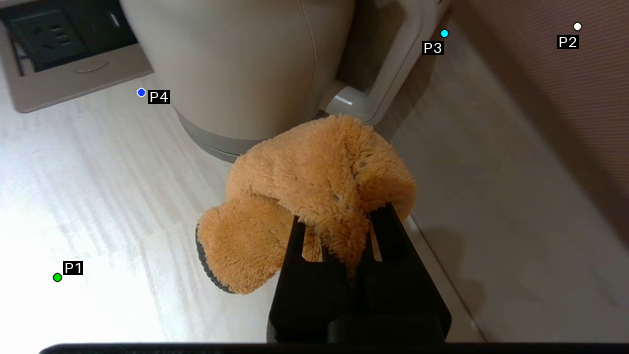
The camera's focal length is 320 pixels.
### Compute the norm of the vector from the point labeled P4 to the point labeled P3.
Roughly 26.7 centimetres

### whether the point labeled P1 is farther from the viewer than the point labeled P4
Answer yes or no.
No

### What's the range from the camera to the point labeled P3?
Roughly 16.3 centimetres

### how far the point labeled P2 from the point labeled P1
Roughly 35.0 centimetres

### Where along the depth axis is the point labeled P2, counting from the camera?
Roughly 12.8 centimetres

